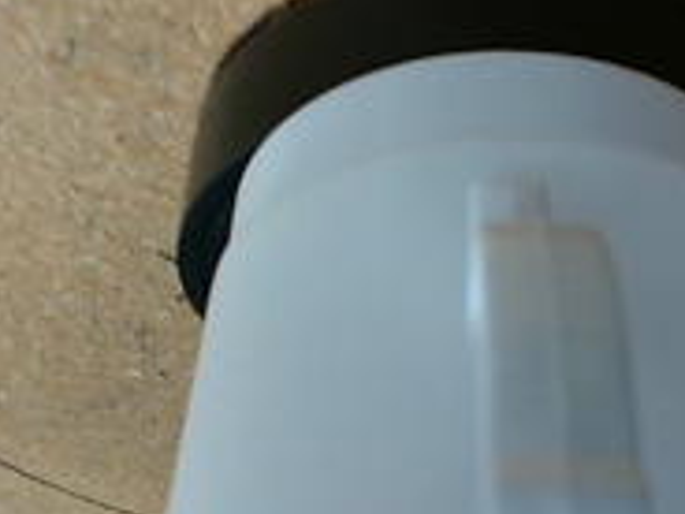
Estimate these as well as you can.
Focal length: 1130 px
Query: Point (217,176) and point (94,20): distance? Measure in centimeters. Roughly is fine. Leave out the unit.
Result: 4
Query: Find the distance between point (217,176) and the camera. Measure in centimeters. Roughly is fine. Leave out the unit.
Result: 19
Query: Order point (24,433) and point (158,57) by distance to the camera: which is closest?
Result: point (158,57)
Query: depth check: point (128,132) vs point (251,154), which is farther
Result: point (128,132)
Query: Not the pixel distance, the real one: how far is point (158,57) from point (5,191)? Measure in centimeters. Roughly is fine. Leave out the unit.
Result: 6
